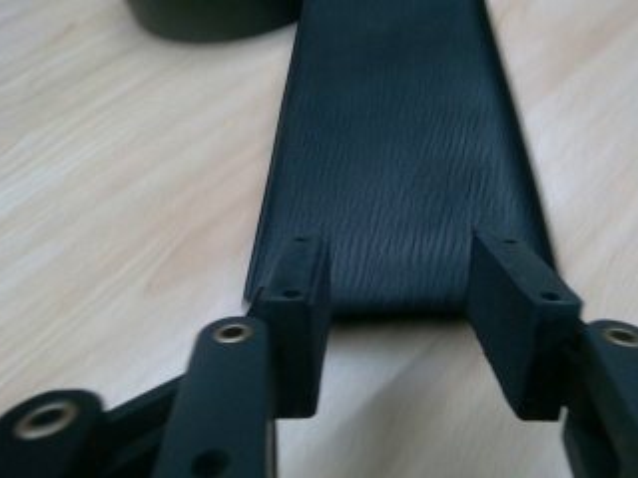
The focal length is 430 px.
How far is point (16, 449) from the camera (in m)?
0.050
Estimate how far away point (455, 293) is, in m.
0.132
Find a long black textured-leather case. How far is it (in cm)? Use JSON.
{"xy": [401, 172], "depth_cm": 16.0}
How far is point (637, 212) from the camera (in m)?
0.151
